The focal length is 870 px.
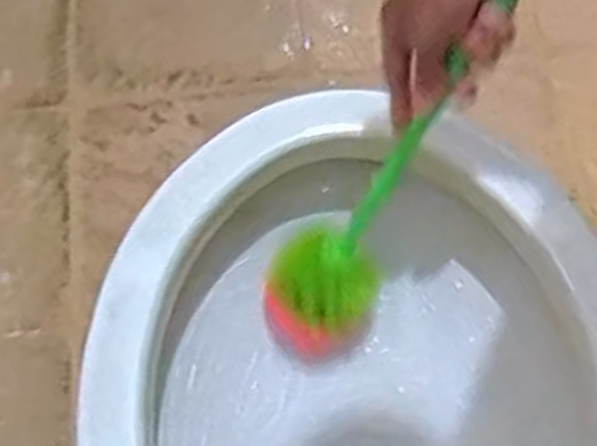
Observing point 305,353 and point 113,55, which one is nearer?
point 305,353

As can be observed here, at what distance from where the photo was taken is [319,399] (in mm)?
655

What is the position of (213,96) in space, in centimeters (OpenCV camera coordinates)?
(-10.8, -16.2, 113.2)

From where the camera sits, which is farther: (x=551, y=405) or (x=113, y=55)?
(x=113, y=55)

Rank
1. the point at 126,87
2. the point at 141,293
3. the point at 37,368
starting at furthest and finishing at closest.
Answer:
the point at 126,87 > the point at 37,368 > the point at 141,293

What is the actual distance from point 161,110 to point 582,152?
1.751ft

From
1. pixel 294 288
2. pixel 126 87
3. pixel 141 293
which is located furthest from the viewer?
pixel 126 87

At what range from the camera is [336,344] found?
665 mm

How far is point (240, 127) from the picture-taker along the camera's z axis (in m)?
0.614

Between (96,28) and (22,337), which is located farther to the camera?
(96,28)

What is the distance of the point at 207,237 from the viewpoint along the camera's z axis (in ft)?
1.992

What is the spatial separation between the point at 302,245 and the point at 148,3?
2.209 ft

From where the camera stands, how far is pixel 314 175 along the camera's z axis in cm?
64.4

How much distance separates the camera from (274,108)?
0.621 m

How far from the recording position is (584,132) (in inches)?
42.78

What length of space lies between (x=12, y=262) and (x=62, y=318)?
0.097 m

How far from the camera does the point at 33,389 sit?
957 mm

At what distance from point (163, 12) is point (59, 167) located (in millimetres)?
264

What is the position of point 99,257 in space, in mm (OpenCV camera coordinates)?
(-227, 40, 1016)

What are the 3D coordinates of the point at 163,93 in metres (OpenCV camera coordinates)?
(-0.172, -0.165, 1.133)

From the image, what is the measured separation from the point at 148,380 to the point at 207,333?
9.6 centimetres

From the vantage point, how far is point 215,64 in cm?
115.1

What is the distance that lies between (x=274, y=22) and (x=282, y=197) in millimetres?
591
